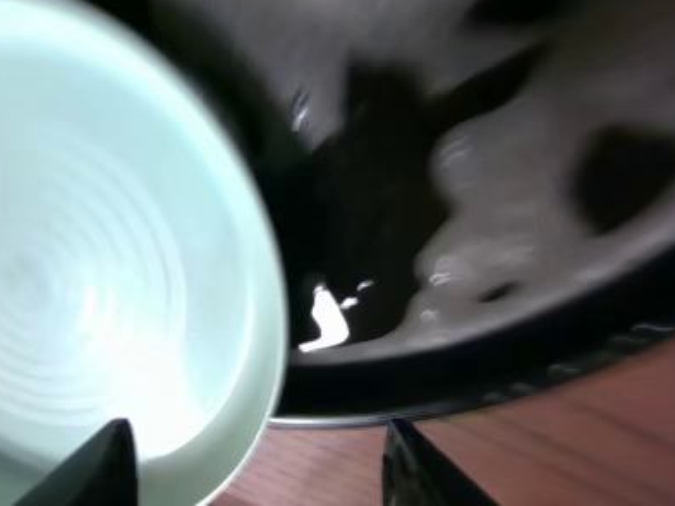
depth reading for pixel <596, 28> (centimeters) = 13.2
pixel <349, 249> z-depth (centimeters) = 17.0
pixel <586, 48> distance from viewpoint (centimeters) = 13.5
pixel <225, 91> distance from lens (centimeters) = 15.2
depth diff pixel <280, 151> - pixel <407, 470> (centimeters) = 7.7
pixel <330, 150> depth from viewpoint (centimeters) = 15.5
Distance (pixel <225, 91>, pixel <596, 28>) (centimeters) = 8.9
